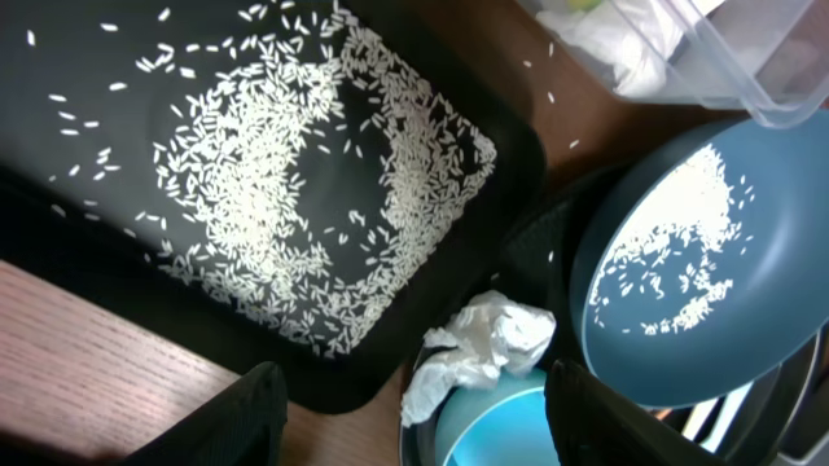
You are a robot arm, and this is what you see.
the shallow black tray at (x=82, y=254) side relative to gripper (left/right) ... left
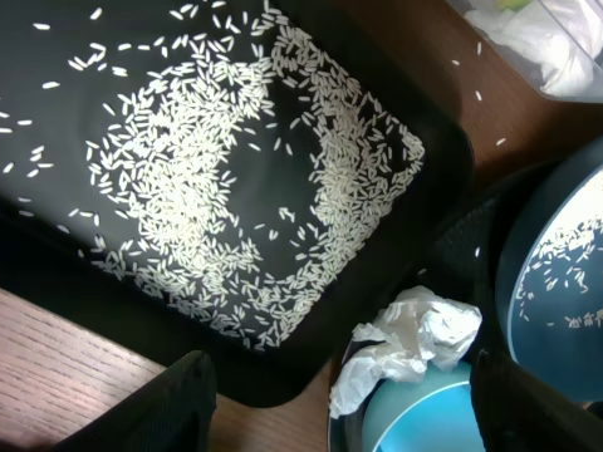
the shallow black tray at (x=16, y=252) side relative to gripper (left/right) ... left
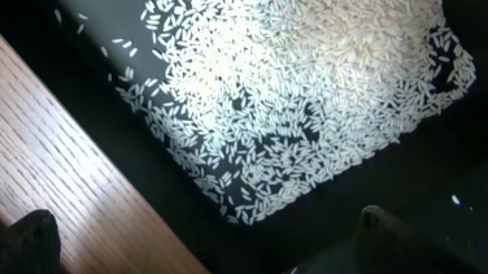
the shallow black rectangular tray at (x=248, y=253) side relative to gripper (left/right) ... right
